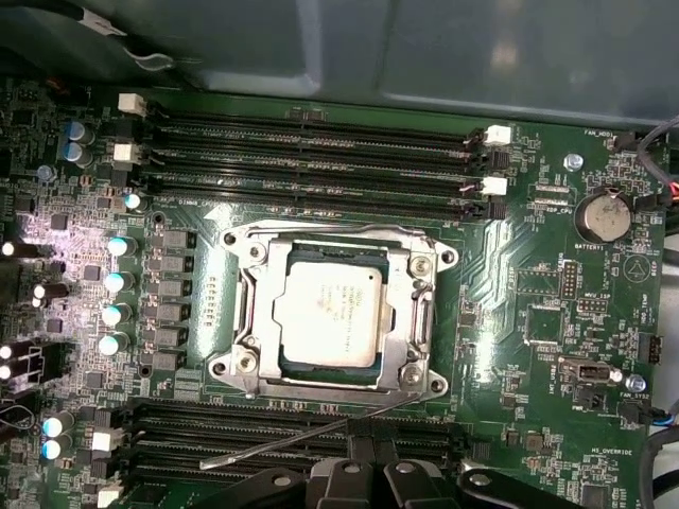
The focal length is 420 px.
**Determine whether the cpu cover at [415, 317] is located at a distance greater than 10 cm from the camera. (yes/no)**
Yes.

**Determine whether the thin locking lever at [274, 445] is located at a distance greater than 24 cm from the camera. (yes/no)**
No.

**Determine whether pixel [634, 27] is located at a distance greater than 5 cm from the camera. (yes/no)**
Yes.

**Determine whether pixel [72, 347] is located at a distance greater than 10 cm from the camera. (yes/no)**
Yes.

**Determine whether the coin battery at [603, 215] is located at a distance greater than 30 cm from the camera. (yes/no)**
No.

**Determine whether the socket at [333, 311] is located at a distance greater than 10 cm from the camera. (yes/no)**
Yes.

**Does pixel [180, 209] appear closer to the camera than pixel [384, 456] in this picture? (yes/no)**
No.

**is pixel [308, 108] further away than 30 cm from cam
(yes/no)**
No.

